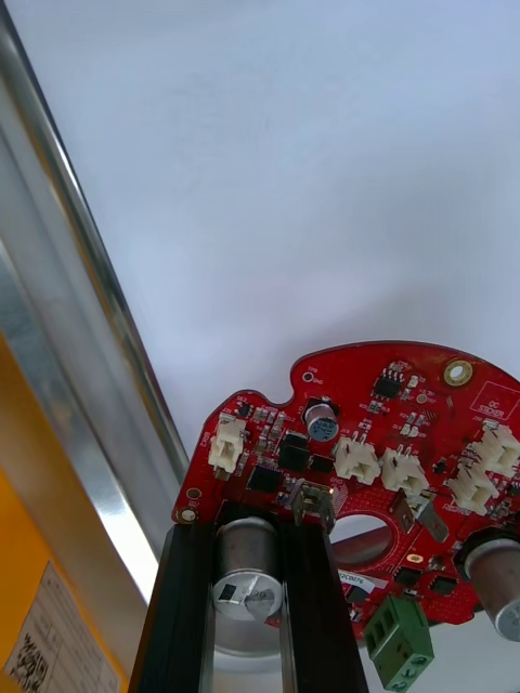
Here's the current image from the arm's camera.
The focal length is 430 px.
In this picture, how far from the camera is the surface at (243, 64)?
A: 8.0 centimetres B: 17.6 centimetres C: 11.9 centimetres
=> C
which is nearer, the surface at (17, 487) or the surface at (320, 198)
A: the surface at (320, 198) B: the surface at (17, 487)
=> A
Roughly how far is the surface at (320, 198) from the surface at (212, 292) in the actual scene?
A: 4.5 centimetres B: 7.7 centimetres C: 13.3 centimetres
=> A
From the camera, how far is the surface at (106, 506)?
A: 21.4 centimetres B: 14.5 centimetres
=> B
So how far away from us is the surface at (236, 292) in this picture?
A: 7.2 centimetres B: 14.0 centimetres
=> B
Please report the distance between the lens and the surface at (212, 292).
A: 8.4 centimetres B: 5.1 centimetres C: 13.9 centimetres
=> C
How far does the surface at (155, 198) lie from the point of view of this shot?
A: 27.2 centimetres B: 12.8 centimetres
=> B
